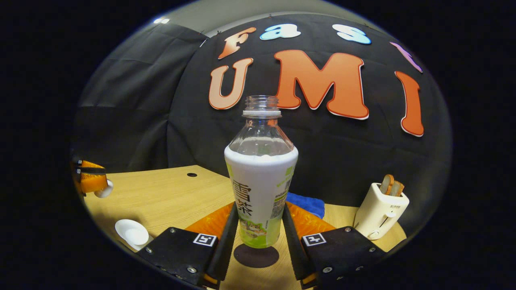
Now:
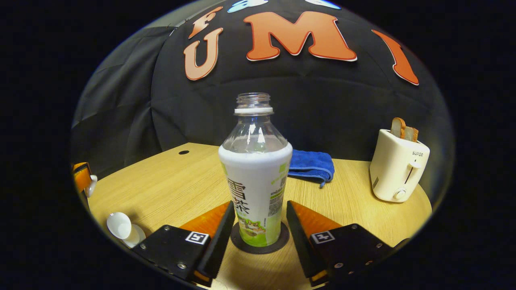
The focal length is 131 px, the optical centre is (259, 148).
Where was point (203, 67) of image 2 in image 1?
[227, 98]
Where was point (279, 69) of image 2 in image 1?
[296, 122]
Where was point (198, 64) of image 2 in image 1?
[223, 93]
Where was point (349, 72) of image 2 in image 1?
[358, 130]
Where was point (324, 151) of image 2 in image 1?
[319, 198]
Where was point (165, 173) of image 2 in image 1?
[173, 192]
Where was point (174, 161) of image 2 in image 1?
[182, 181]
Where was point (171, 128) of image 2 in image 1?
[182, 147]
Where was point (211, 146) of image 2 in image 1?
[219, 174]
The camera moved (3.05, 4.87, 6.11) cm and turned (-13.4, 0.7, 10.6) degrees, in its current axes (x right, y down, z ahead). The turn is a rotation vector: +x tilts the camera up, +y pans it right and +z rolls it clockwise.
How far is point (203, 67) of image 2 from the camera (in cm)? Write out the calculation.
Match in image 1: (227, 98)
Lens distortion: too large to triangulate
Estimated depth ≈ 41.8 cm
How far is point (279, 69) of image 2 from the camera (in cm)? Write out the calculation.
Match in image 1: (296, 122)
Lens distortion: too large to triangulate
Estimated depth ≈ 31.7 cm
